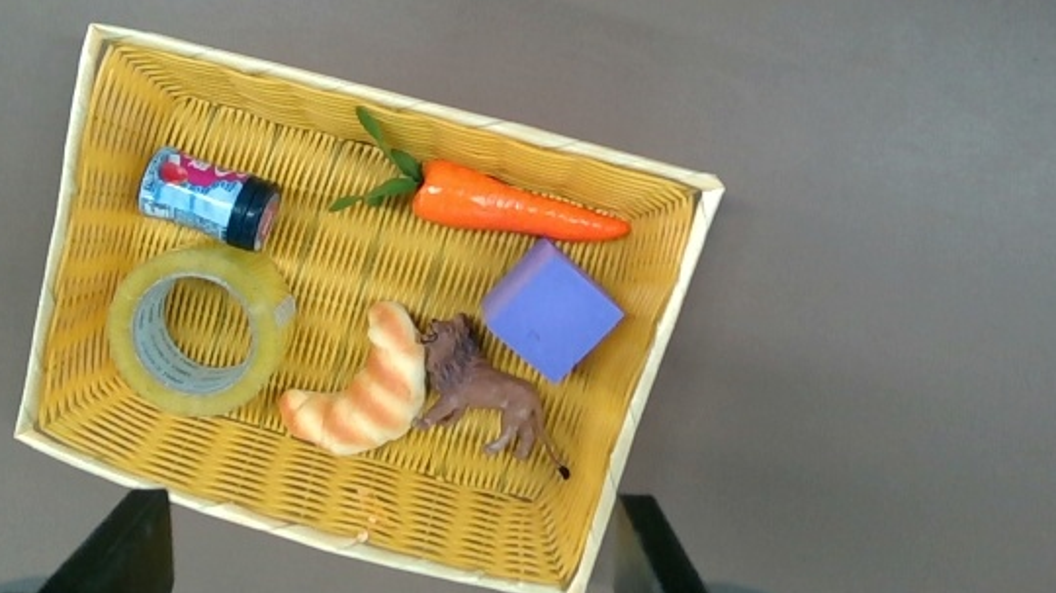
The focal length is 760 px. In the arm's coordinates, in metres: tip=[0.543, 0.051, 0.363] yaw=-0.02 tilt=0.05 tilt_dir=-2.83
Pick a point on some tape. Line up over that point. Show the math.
Tape: pixel (186, 388)
Where the gripper would land: (454, 254)
Error right in the picture ≈ -0.175 m
Error up in the picture ≈ -0.083 m
Picture right, in the arm's axes = (cos(yaw), sin(yaw)) = (cos(-0.02), sin(-0.02)) = (1.000, -0.020)
Picture up, in the arm's axes = (-sin(yaw), cos(yaw)) = (0.020, 1.000)
Move = error right * picture right + error up * picture up = -0.175 * (1.000, -0.020) + (-0.083) * (0.020, 1.000) = (-0.177, -0.080) m
New position = tip + move = (0.543, 0.051) + (-0.177, -0.080) = (0.366, -0.029) m
Length of the move = sqrt((-0.177)^2 + (-0.080)^2) = 0.194 m
Already lined up (within 0.02 m)? 0.194 >= 0.02, so no
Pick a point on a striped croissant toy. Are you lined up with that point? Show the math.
Striped croissant toy: pixel (352, 419)
Where the gripper would land: (454, 254)
Error right in the picture ≈ -0.068 m
Error up in the picture ≈ -0.106 m
Picture right, in the arm's axes = (cos(yaw), sin(yaw)) = (cos(-0.02), sin(-0.02)) = (1.000, -0.020)
Picture up, in the arm's axes = (-sin(yaw), cos(yaw)) = (0.020, 1.000)
Move = error right * picture right + error up * picture up = -0.068 * (1.000, -0.020) + (-0.106) * (0.020, 1.000) = (-0.070, -0.105) m
New position = tip + move = (0.543, 0.051) + (-0.070, -0.105) = (0.473, -0.054) m
Length of the move = sqrt((-0.070)^2 + (-0.105)^2) = 0.126 m
Lined up (within 0.02 m)? 0.126 >= 0.02, so no
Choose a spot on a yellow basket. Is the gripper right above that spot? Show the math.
Yellow basket: pixel (431, 505)
Where the gripper would land: (454, 254)
Error right in the picture ≈ -0.018 m
Error up in the picture ≈ -0.172 m
Picture right, in the arm's axes = (cos(yaw), sin(yaw)) = (cos(-0.02), sin(-0.02)) = (1.000, -0.020)
Picture up, in the arm's axes = (-sin(yaw), cos(yaw)) = (0.020, 1.000)
Move = error right * picture right + error up * picture up = -0.018 * (1.000, -0.020) + (-0.172) * (0.020, 1.000) = (-0.021, -0.172) m
New position = tip + move = (0.543, 0.051) + (-0.021, -0.172) = (0.522, -0.121) m
Length of the move = sqrt((-0.021)^2 + (-0.172)^2) = 0.173 m
Lined up (within 0.02 m)? 0.173 >= 0.02, so no
